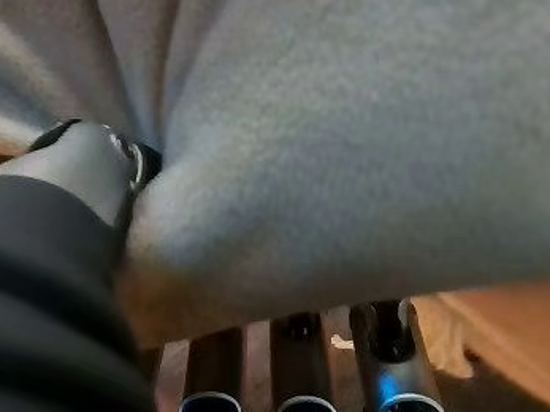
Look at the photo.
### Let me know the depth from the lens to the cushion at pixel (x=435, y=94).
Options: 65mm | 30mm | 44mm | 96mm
65mm

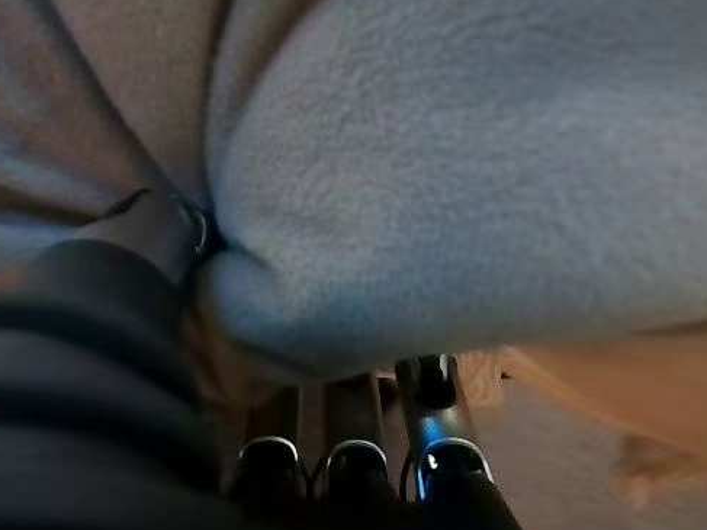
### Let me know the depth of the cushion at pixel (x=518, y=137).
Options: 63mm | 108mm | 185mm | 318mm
63mm

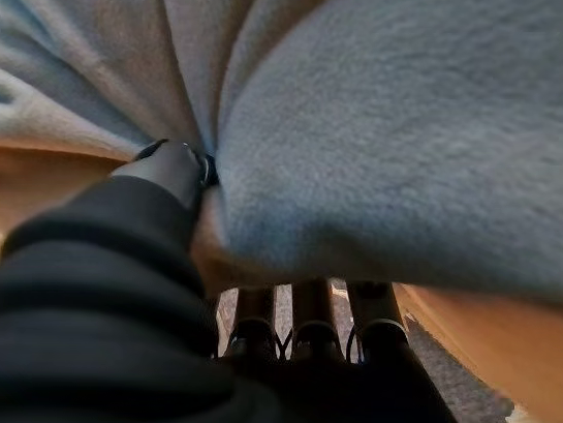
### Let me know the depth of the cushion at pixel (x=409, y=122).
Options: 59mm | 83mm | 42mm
59mm

